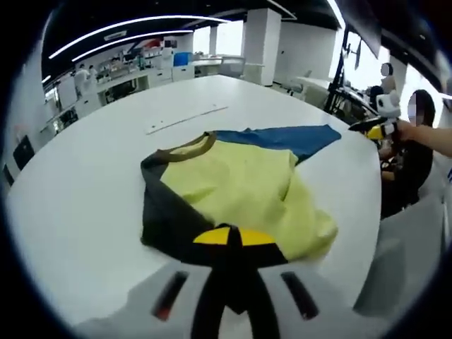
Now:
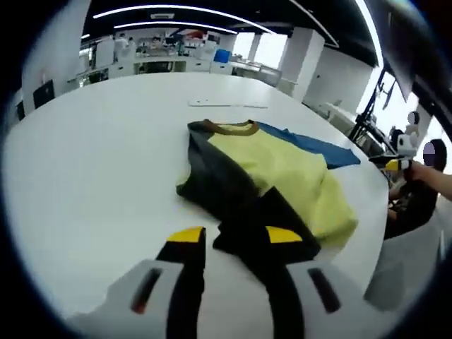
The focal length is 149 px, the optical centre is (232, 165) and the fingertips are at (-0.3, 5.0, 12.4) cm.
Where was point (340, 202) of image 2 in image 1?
[309, 214]
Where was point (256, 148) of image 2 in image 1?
[213, 167]
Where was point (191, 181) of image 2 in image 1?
[146, 233]
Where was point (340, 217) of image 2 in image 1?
[309, 237]
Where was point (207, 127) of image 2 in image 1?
[161, 158]
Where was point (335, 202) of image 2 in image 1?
[304, 215]
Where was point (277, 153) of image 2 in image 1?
[235, 166]
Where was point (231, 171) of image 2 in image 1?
[179, 213]
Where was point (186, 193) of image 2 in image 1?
[147, 241]
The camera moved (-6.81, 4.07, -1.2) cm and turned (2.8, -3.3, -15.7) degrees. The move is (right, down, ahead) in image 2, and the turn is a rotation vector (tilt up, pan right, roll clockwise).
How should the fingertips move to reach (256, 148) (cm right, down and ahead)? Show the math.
In image 1: (213, 167)
Lens distortion: small
Without the rotation = (213, 167) rotated by (-2.8, 3.3, 15.7) degrees = (221, 170)
Parallax in x = 221 - 256 = -35 px
Pixels from centre = 221 - 232 = -11 px
Depth = (focal length * move right - pixels from centre * move ahead) / parallax = (149 * (-6.81) - (-11) * (-1.2)) / (-35) = (-1014.69 - 13.2) / (-35) = -1027.89 / (-35) = 29.4 cm
Right of the camera = (x - centre x) * depth / focal length = (256 - 232) * 29.4 / 149 = 4.7 cm
Down from the camera = (y - centre y) * depth / focal length = (148 - 165) * 29.4 / 149 = -3.4 cm
From the fingertips = (right, down, depth) - fingertips = (4.7, -3.4, 29.4) - (-0.3, 5.0, 12.4) = (5.0, -8.4, 17.0) cm
If I closed now, would that point be between the fingertips? no
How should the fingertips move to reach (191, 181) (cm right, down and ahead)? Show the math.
In image 1: (146, 233)
Lens distortion: too large to triangulate
Estimated depth: about 15.9 cm
Right of the camera: about -4.5 cm
Down from the camera: about 1.8 cm
From the fingertips = (right, down, depth) - fingertips = (-4.5, 1.8, 15.9) - (-0.3, 5.0, 12.4) = (-4.2, -3.2, 3.5) cm
If I closed now, would that point be between the fingertips? no
